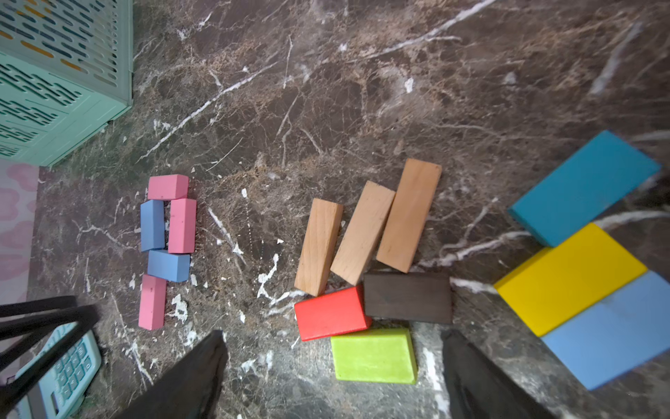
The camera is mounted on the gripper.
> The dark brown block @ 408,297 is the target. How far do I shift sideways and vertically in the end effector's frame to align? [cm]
right by 5.2 centimeters, down by 3.8 centimeters
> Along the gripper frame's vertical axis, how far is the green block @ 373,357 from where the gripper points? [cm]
down by 8.0 centimeters
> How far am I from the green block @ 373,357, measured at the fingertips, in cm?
~9.7 centimeters
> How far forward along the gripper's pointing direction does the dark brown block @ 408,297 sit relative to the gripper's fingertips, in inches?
~2.4 inches
